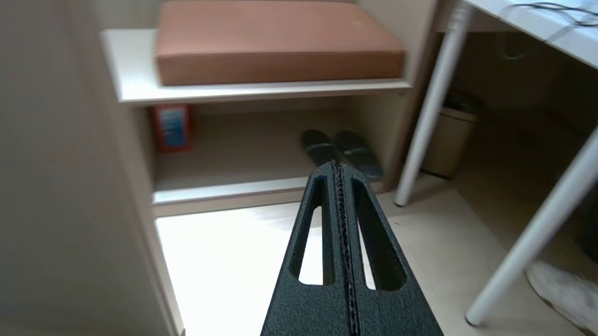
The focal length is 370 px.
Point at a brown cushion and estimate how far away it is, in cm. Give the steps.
Position in the image: (229, 41)
Edges: (157, 43), (392, 35)
Size in the image = sqrt((392 - 157)^2 + (43 - 35)^2) = 235 px
Real size: about 68.0 cm
Depth = focal length * real size / size in the image = 370 * 68.0 / 235 = 107.1 cm
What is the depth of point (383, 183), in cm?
134.5
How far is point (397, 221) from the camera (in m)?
1.260
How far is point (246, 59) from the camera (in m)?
0.958
